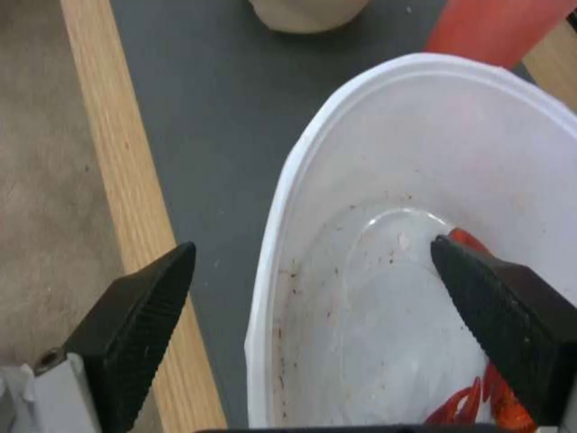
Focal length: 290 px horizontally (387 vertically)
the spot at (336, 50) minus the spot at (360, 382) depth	8 centimeters
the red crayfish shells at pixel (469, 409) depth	19 centimeters
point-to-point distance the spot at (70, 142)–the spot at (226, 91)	103 centimeters
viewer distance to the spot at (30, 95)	100 centimeters
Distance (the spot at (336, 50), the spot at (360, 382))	22 centimeters
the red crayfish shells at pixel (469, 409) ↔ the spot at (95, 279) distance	100 centimeters
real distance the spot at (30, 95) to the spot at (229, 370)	125 centimeters
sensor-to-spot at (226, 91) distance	23 centimeters
